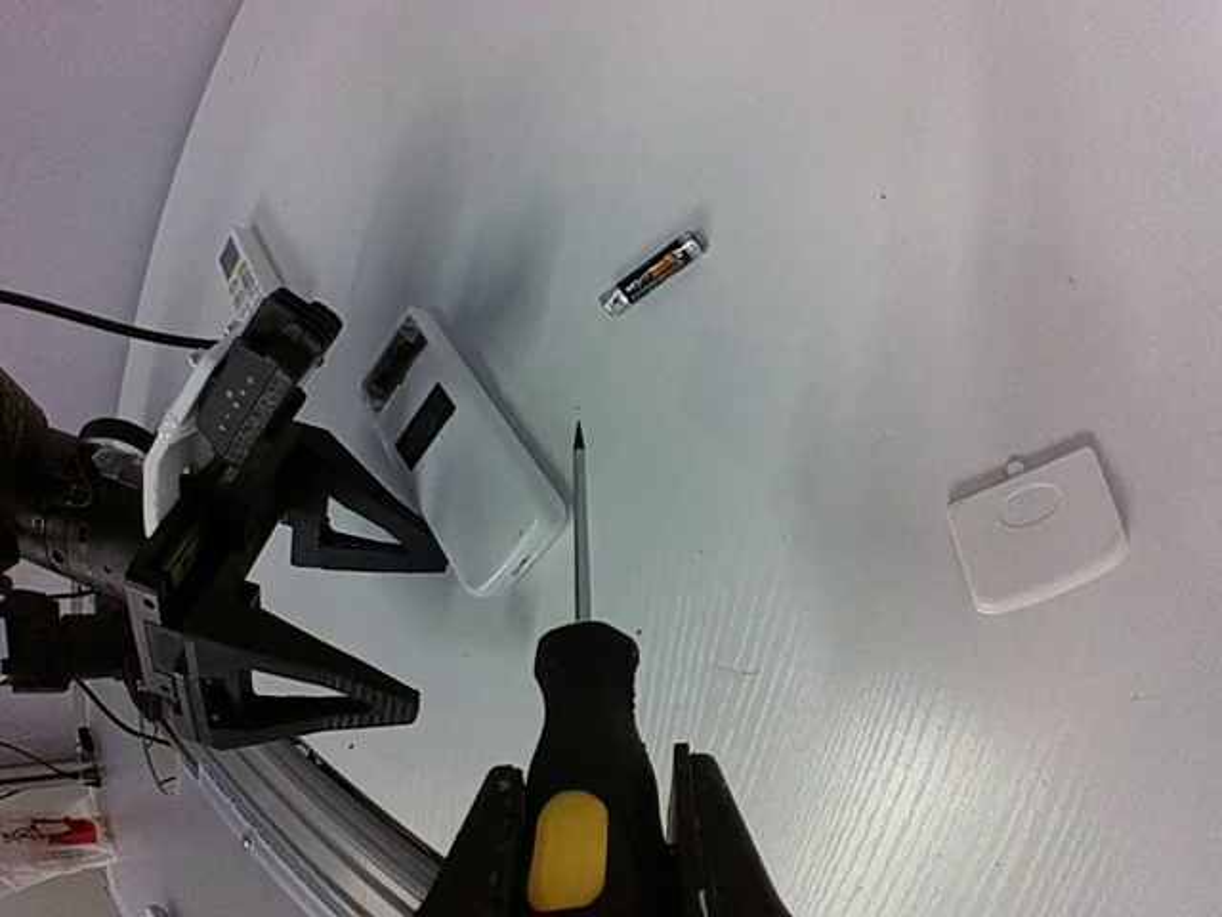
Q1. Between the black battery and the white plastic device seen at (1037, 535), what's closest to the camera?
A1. the white plastic device

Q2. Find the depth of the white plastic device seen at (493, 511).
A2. 24.9 cm

